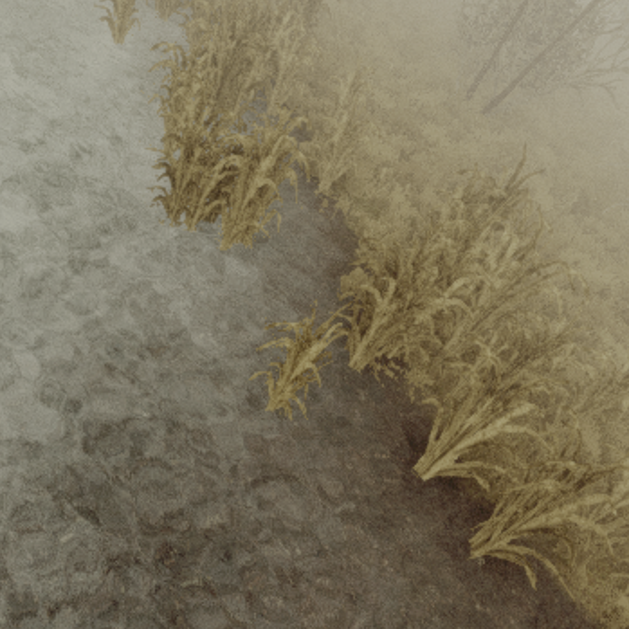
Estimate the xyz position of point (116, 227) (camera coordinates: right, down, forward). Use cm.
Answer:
(-235, -103, 650)

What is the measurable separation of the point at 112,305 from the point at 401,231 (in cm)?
425

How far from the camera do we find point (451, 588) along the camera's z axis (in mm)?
5355

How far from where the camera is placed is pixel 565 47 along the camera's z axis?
14997 millimetres

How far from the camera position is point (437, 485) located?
597 cm

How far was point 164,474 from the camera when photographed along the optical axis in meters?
4.89

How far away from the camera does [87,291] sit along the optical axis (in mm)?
5753

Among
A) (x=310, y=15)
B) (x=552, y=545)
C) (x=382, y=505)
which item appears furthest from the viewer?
(x=310, y=15)

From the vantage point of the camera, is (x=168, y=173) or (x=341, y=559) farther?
(x=168, y=173)

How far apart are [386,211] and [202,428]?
4.57 meters

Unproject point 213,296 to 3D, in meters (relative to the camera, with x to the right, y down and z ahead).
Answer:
(-1.15, -0.23, 6.41)

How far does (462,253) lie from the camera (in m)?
6.33

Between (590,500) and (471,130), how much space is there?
878 cm

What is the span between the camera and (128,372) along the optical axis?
211 inches

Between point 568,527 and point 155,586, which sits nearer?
point 155,586

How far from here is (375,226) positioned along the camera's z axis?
8.06 meters

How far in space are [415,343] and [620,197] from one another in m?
8.44

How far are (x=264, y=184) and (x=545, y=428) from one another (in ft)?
13.8

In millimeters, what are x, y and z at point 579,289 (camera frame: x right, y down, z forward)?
(3913, -463, 9247)

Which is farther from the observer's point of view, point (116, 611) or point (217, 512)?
point (217, 512)

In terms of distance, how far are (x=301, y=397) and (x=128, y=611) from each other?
2.45 metres

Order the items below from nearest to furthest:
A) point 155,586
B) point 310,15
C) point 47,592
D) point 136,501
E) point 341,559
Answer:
point 47,592 → point 155,586 → point 136,501 → point 341,559 → point 310,15

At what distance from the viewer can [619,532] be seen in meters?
6.29
